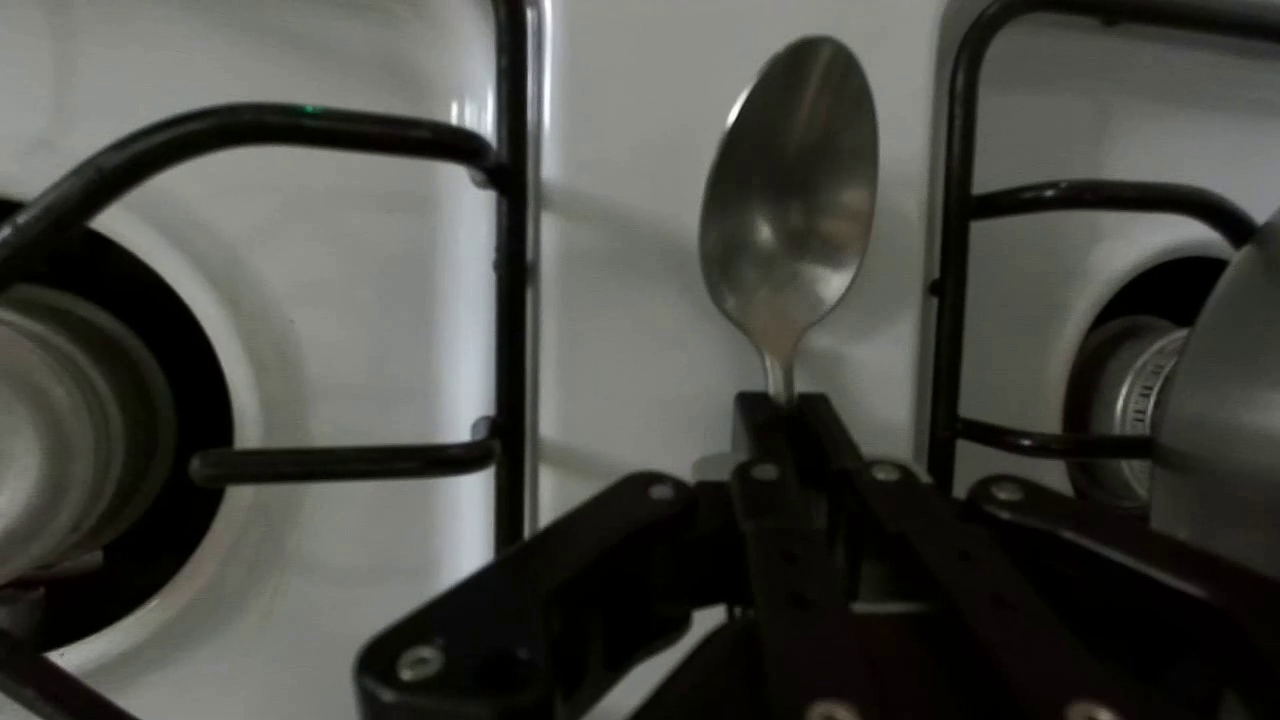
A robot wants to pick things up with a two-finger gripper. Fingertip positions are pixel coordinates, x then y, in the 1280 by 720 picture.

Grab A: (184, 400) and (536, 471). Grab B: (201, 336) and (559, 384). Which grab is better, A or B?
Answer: A

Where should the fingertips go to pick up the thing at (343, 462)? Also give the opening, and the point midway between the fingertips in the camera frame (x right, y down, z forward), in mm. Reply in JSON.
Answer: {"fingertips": [[373, 498], [375, 366]], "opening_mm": 29, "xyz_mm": [-58, 15, 156]}

